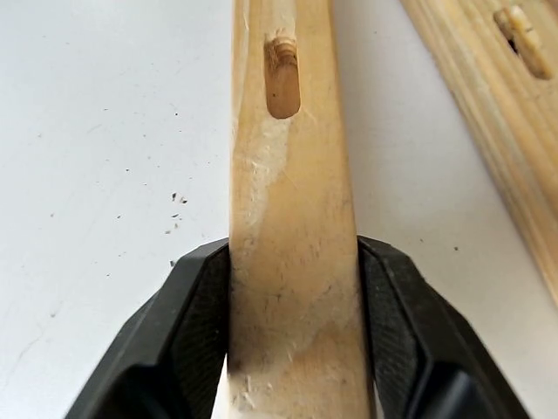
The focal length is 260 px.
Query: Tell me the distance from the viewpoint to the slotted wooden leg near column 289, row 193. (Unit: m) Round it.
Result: 0.08 metres
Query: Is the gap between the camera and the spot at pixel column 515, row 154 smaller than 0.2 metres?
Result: Yep
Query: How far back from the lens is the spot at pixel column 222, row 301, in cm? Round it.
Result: 8 centimetres
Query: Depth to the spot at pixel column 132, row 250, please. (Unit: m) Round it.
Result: 0.10 metres
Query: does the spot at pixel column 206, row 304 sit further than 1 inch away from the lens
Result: Yep
